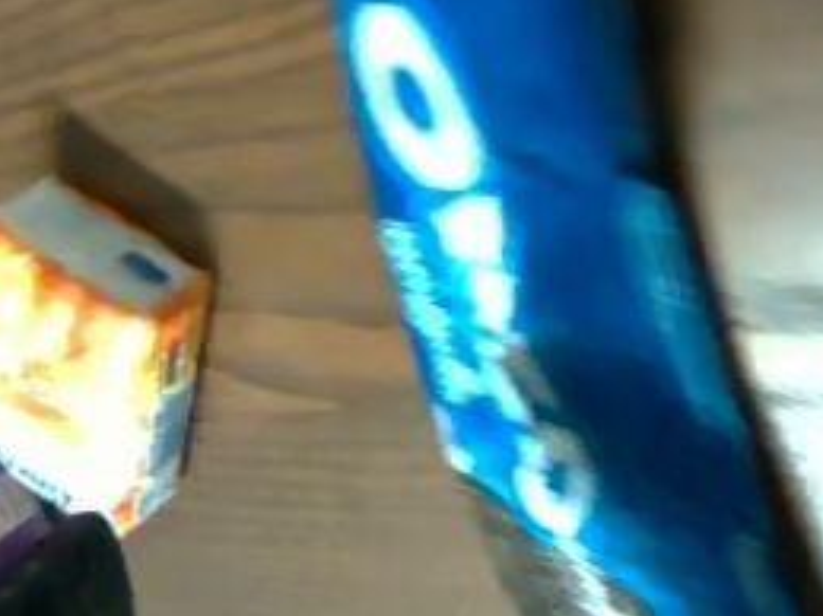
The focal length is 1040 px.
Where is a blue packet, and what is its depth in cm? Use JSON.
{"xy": [564, 328], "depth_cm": 15.5}
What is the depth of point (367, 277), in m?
0.21
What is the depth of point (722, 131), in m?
0.16
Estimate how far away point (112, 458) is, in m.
0.24
